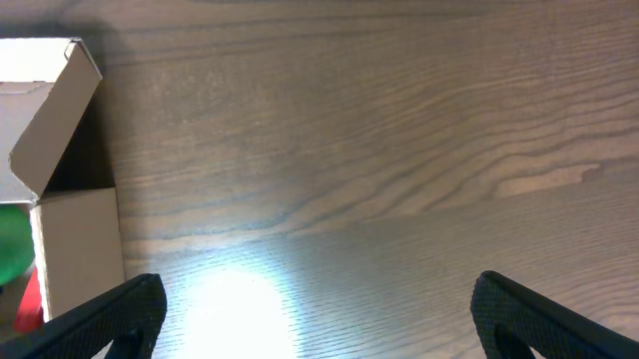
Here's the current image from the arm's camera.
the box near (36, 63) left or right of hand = left
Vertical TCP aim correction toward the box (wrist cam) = up
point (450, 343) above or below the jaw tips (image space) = below
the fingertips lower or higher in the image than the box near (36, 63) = lower
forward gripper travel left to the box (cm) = 23.3
